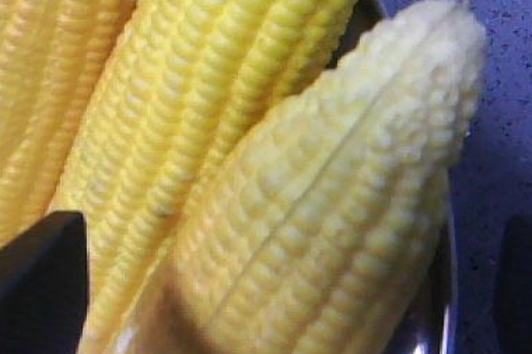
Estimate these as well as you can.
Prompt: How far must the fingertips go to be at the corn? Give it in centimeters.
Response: 1.0 cm

